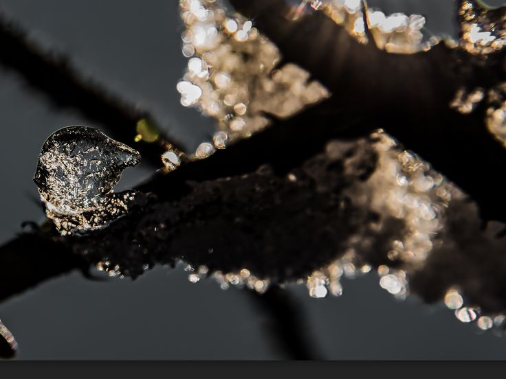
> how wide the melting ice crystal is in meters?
0.012 m
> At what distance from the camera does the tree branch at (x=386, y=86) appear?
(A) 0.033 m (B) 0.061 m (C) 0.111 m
(C) 0.111 m
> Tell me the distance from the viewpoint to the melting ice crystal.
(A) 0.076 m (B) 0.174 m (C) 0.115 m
(C) 0.115 m
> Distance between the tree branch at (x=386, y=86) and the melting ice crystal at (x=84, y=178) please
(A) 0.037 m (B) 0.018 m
(A) 0.037 m
